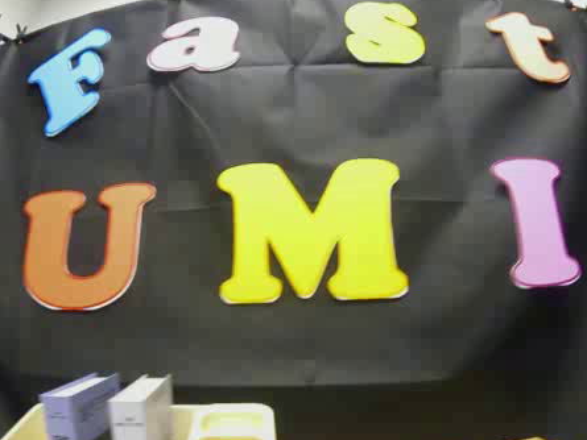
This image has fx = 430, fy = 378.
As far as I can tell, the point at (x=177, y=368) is 714 mm from the camera.
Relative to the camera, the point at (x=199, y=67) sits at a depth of 930 mm.
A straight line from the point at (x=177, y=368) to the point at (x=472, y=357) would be 565 mm long.
